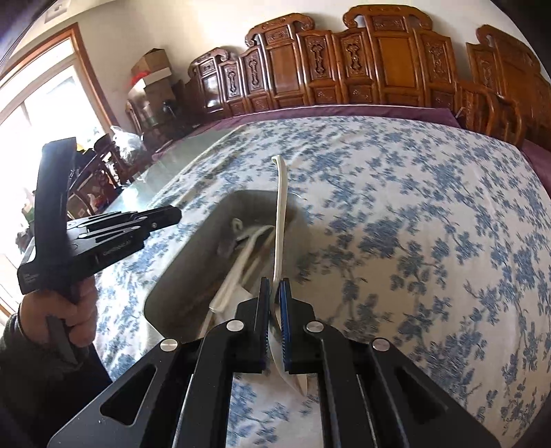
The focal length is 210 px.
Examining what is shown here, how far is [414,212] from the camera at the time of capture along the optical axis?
242mm

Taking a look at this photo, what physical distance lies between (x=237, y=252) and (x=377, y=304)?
18.4 cm

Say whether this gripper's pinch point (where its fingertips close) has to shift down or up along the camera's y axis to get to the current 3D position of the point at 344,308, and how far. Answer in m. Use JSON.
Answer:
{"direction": "down", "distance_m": 0.038}

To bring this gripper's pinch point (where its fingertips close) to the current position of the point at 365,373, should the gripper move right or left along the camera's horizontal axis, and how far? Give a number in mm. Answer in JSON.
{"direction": "right", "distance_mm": 32}

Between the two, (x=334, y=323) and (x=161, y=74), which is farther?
(x=161, y=74)

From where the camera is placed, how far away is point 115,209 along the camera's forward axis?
0.620 m

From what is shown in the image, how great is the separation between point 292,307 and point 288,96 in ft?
4.692

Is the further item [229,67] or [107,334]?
[229,67]

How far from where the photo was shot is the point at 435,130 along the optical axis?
38.2 cm

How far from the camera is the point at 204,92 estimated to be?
1.490m

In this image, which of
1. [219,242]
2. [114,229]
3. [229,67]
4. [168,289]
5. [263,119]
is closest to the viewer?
[114,229]

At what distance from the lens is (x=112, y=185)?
1.022 m

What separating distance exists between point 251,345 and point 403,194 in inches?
11.77

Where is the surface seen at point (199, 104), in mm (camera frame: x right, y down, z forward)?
(-676, -1165, 1592)

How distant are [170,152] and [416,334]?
103.7 centimetres

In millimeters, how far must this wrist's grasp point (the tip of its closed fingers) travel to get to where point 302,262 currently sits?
121

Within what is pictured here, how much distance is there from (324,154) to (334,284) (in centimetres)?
29.0

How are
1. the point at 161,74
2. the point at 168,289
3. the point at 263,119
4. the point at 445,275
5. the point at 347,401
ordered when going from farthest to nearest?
the point at 161,74
the point at 263,119
the point at 168,289
the point at 445,275
the point at 347,401

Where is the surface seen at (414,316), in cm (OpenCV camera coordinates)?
(13.4, 8.0, 15.9)

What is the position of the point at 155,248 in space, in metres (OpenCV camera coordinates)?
(-0.223, 0.030, 0.353)

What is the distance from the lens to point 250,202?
0.978 ft

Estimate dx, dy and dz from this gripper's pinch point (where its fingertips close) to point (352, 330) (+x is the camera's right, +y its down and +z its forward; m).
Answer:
(0.072, 0.055, 0.045)

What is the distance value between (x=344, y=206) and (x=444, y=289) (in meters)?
0.177

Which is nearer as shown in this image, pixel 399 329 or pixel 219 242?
pixel 399 329

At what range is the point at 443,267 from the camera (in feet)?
0.586

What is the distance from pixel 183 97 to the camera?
1624 millimetres

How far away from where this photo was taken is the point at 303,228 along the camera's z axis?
9.48 inches
